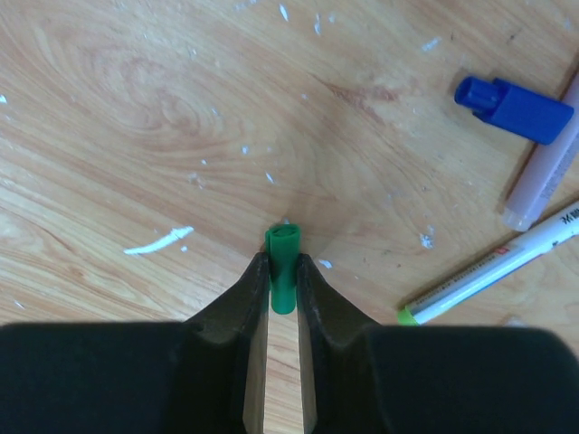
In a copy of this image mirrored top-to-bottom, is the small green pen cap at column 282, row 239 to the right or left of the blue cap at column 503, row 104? Left.
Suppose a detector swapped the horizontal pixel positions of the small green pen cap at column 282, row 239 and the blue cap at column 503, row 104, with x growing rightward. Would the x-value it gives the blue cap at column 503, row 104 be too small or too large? Too small.
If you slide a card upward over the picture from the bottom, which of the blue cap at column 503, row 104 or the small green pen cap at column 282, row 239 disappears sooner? The small green pen cap.
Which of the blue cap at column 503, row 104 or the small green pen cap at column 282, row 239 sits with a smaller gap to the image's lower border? The small green pen cap.
